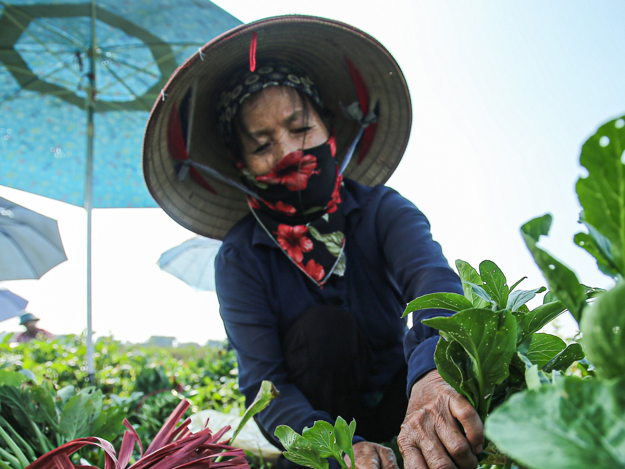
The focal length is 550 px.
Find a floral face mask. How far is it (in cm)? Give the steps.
Position in the image: (302, 209)
Endpoints: (290, 154), (322, 286)
Apparent size = √((322 - 290)² + (286 - 154)²) = 136 px
True size ≈ 19.1 cm
Distance = focal length · true size / apparent size = 550 · 19.1 / 136 = 77.2 cm
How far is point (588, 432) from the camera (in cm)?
23.7
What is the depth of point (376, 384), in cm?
79.7
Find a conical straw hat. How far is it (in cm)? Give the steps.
Position in the image: (329, 82)
Endpoints: (142, 165), (396, 63)
Apparent size = √((396 - 142)² + (165 - 63)²) = 274 px
True size ≈ 43.0 cm
Distance = focal length · true size / apparent size = 550 · 43.0 / 274 = 86.3 cm
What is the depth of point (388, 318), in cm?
81.6
